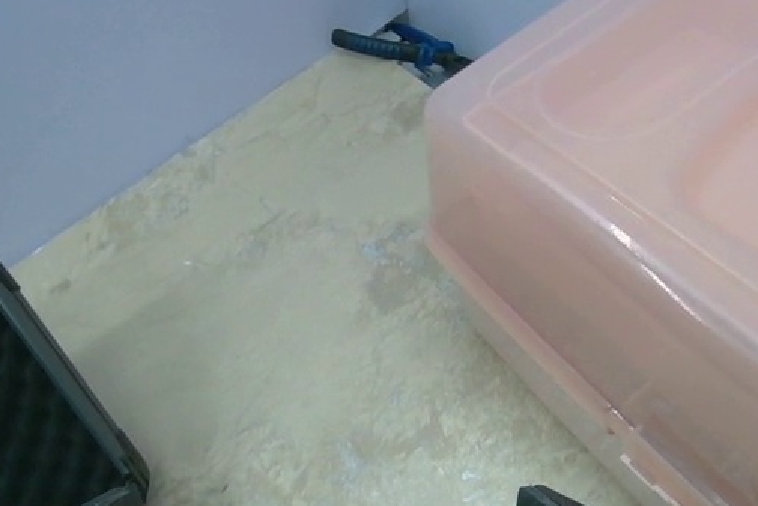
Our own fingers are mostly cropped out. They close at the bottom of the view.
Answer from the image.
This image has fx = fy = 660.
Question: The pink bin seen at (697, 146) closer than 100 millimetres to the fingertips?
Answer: Nope

